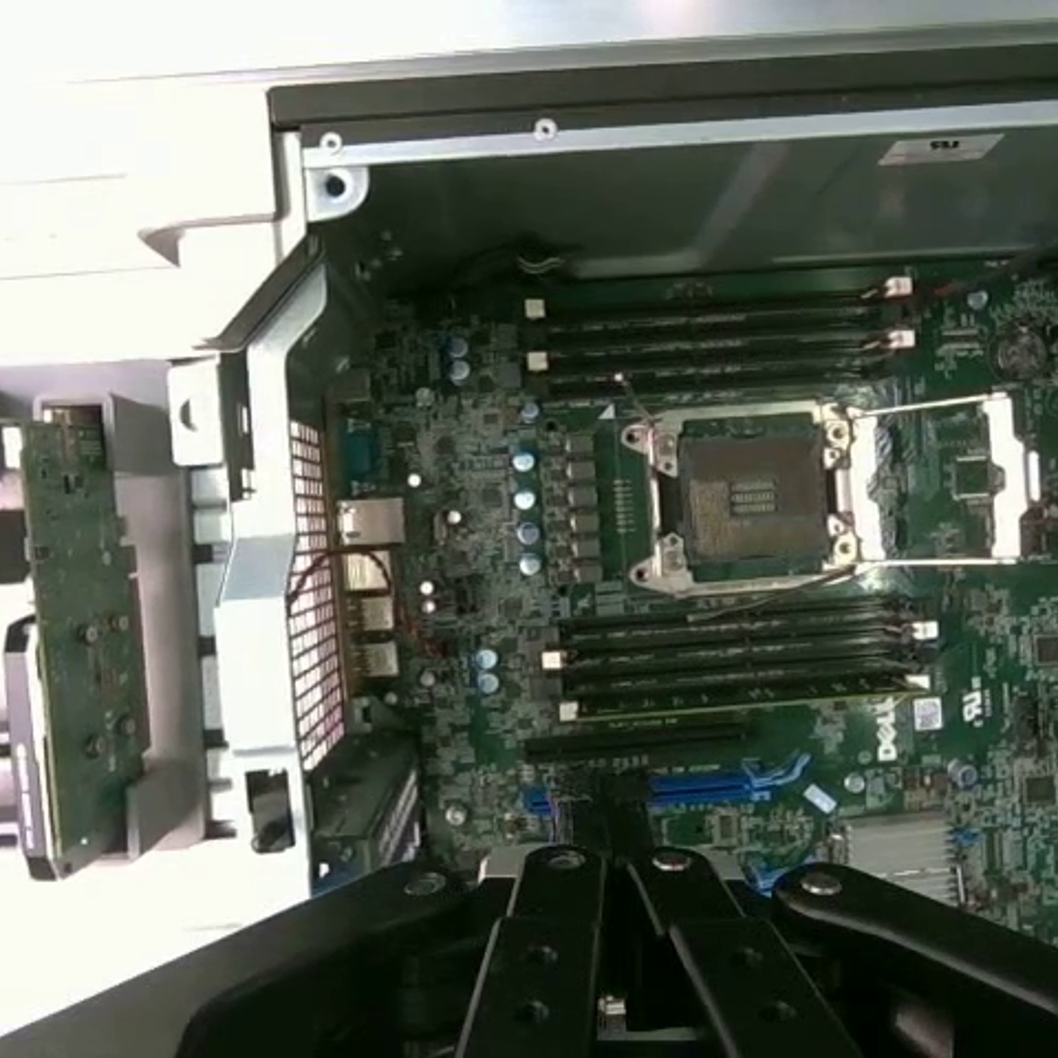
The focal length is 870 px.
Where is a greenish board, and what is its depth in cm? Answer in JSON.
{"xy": [91, 715], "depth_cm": 31.2}
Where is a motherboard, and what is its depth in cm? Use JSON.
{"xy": [724, 549], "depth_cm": 35.1}
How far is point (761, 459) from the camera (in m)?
0.351
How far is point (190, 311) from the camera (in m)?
0.204
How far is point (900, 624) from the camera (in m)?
0.350
